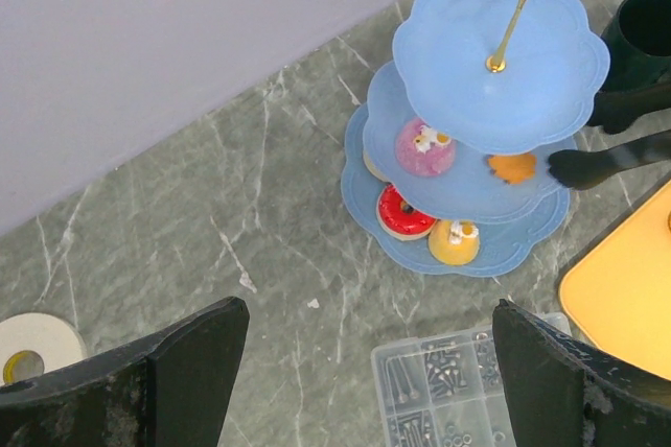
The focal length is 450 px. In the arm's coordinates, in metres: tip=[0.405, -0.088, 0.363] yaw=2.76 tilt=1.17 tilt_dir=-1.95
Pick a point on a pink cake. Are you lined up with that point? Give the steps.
Pink cake: pixel (424, 146)
Where the gripper would land, going straight down: (379, 357)
Gap right in the image ≈ 0.038 m
Gap up in the image ≈ 0.172 m
Image right, in the arm's axes = (cos(yaw), sin(yaw)) = (cos(2.76), sin(2.76)) = (-0.928, 0.372)
Image up, in the arm's axes = (-sin(yaw), cos(yaw)) = (-0.372, -0.928)
Move = gap right × image right + gap up × image up = 0.038 × (-0.928, 0.372) + 0.172 × (-0.372, -0.928) = (-0.099, -0.145) m
Target = tip + move = (0.405, -0.088) + (-0.099, -0.145) = (0.306, -0.233) m
Length of the move = √((-0.099)² + (-0.145)²) = 0.176 m
Lined up (within 0.02 m)? 0.176 ≥ 0.02, so no
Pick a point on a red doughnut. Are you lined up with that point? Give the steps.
Red doughnut: pixel (407, 224)
Where the gripper would land, going straight down: (379, 357)
Gap right in the image ≈ 0.027 m
Gap up in the image ≈ 0.141 m
Image right, in the arm's axes = (cos(yaw), sin(yaw)) = (cos(2.76), sin(2.76)) = (-0.928, 0.372)
Image up, in the arm's axes = (-sin(yaw), cos(yaw)) = (-0.372, -0.928)
Move = gap right × image right + gap up × image up = 0.027 × (-0.928, 0.372) + 0.141 × (-0.372, -0.928) = (-0.078, -0.121) m
Target = tip + move = (0.405, -0.088) + (-0.078, -0.121) = (0.327, -0.209) m
Length of the move = √((-0.078)² + (-0.121)²) = 0.144 m
Lined up (within 0.02 m)? 0.144 ≥ 0.02, so no
